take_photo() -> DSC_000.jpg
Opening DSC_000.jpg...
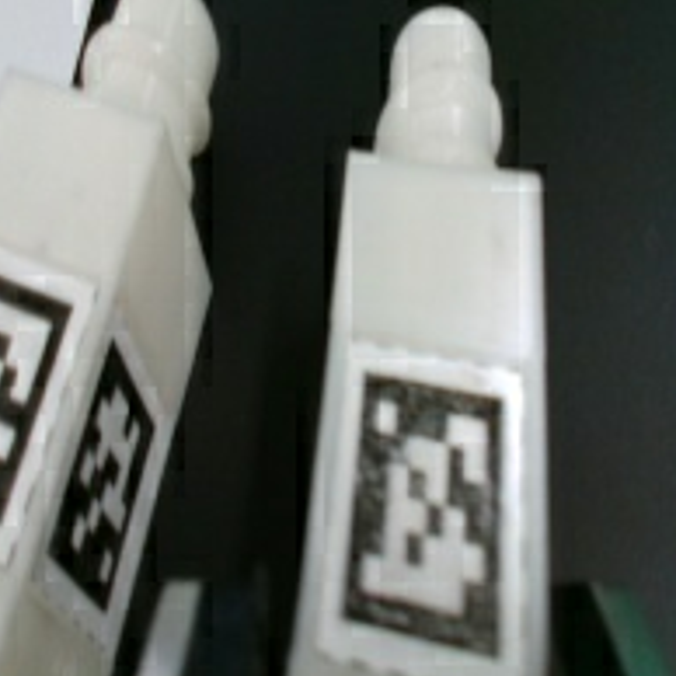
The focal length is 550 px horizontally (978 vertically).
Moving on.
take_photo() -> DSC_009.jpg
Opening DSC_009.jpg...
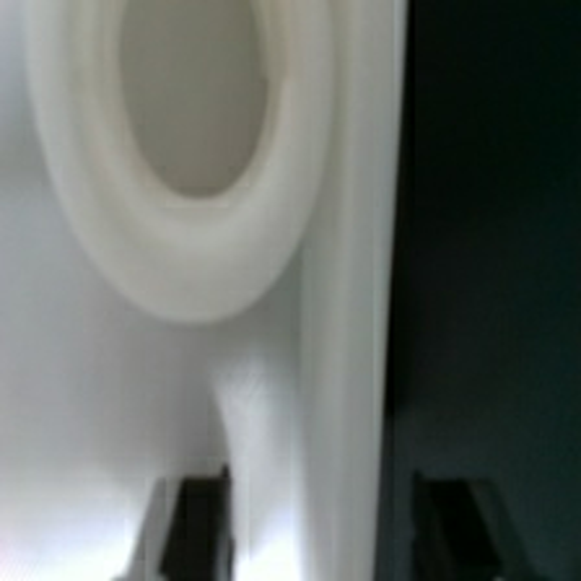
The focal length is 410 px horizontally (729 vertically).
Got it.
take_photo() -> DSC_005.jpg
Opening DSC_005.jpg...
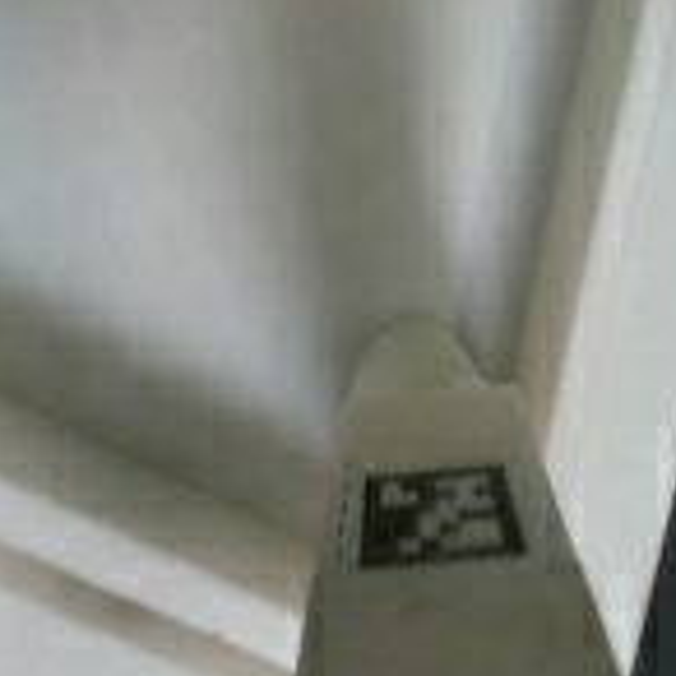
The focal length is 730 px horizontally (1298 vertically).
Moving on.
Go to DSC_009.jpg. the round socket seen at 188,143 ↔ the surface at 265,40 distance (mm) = 19
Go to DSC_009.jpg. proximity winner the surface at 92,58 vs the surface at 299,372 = surface at 92,58
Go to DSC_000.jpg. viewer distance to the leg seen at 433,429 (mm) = 75
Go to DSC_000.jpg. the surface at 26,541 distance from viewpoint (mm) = 75
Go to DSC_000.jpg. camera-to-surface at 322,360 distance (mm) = 114
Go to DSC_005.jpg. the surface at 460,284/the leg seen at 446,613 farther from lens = surface at 460,284
